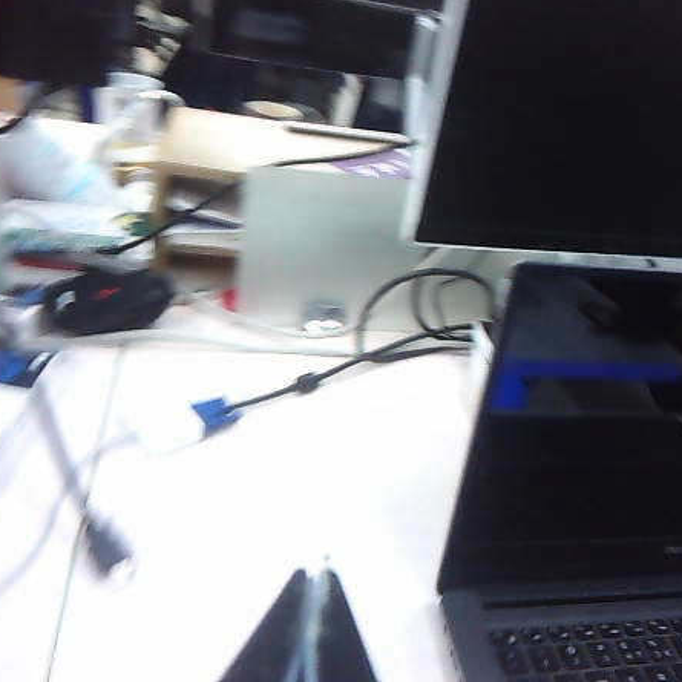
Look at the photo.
Query: How big is the gap between the gripper tips and the laptop?
Result: That's about 0.402 meters.
